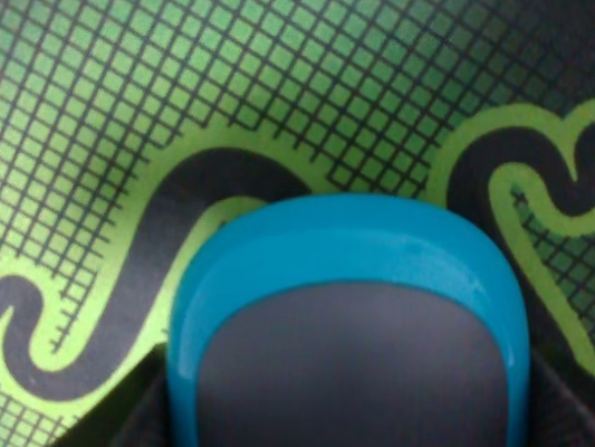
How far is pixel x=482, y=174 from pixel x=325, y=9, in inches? 1.5 inches
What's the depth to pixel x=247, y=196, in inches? 4.6 inches
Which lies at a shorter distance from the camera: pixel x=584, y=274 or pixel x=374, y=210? Pixel x=374, y=210
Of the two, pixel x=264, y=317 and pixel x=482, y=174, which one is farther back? Pixel x=482, y=174
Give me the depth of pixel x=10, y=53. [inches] 4.5 inches
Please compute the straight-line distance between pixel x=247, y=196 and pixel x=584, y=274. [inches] 2.4 inches
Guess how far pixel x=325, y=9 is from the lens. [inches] 4.2 inches
